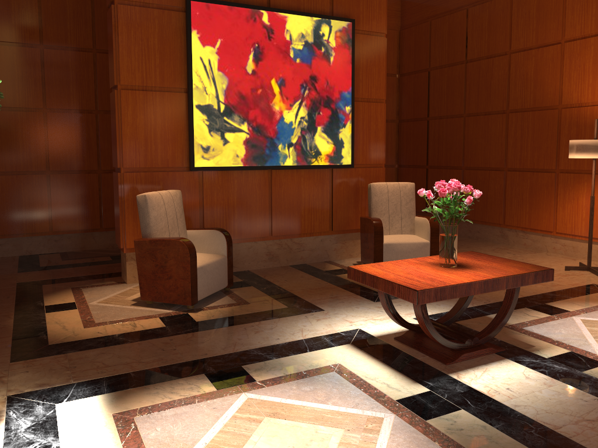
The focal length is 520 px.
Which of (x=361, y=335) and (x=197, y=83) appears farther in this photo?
(x=197, y=83)

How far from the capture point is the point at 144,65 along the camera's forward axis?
507 cm

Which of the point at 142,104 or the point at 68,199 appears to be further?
the point at 68,199

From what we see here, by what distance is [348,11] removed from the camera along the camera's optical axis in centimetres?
609

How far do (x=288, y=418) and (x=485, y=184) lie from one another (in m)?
5.89

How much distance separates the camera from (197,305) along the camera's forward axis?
4451mm

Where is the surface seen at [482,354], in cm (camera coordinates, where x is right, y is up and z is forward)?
(118, -97, 332)

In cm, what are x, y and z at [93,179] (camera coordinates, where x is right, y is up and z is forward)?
(-278, 32, 698)

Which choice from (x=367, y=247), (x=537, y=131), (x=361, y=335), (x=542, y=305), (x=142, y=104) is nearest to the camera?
(x=361, y=335)

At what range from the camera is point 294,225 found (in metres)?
5.99

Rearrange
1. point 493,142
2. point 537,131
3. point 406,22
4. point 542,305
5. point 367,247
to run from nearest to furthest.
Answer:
point 542,305, point 367,247, point 537,131, point 493,142, point 406,22

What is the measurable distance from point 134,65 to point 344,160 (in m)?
2.55

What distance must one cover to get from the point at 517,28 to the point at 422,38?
191cm

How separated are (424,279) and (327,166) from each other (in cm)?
306

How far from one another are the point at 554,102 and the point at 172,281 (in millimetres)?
5178

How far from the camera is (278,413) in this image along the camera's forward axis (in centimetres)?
260

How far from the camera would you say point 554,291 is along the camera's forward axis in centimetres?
488

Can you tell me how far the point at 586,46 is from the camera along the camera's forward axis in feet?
20.1

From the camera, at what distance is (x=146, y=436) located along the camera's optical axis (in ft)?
7.87

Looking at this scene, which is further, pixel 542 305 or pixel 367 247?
pixel 367 247

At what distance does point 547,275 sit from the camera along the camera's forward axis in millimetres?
3409

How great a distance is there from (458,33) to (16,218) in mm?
6783

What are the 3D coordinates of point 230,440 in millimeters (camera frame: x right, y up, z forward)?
(-311, -1083, 2364)
